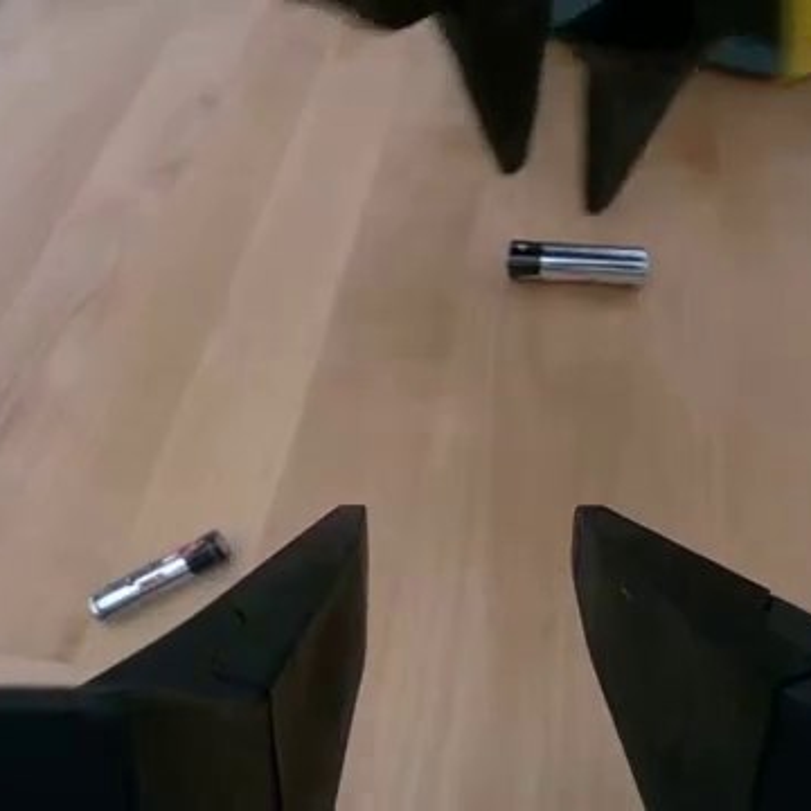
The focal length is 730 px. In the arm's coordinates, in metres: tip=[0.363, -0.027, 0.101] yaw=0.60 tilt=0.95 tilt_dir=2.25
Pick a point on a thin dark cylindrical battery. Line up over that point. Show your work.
Thin dark cylindrical battery: at (537, 260)
Spot straight below the gripper: (499, 703)
Error right in the picture ≈ 0.025 m
Error up in the picture ≈ 0.149 m
Picture right, in the arm's axes = (cos(yaw), sin(yaw)) = (cos(0.60), sin(0.60)) = (0.825, 0.565)
Picture up, in the arm's axes = (-sin(yaw), cos(yaw)) = (-0.565, 0.825)
Move = error right × picture right + error up × picture up = 0.025 × (0.825, 0.565) + 0.149 × (-0.565, 0.825) = (-0.064, 0.137) m
New position = tip + move = (0.363, -0.027) + (-0.064, 0.137) = (0.299, 0.110) m
Length of the move = √((-0.064)² + 0.137²) = 0.151 m
Lined up already (within 0.02 m)? 0.151 ≥ 0.02, so no
